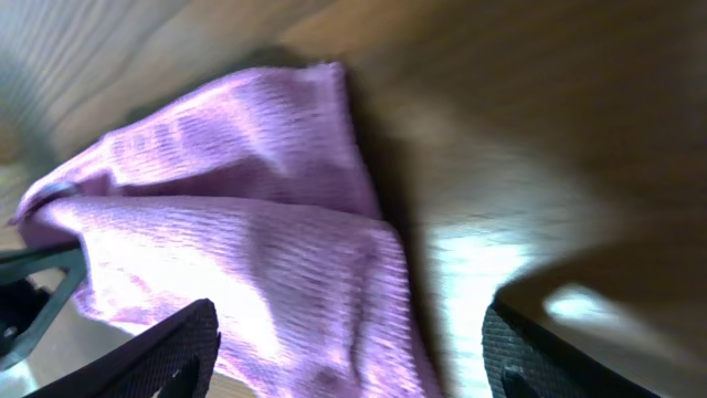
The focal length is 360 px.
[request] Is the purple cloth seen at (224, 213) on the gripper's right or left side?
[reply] left
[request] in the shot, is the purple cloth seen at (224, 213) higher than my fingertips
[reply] yes
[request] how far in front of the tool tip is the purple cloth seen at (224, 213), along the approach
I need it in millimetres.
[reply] 36 mm
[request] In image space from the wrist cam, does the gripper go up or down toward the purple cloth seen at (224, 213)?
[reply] up
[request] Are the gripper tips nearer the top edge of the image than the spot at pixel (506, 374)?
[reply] yes
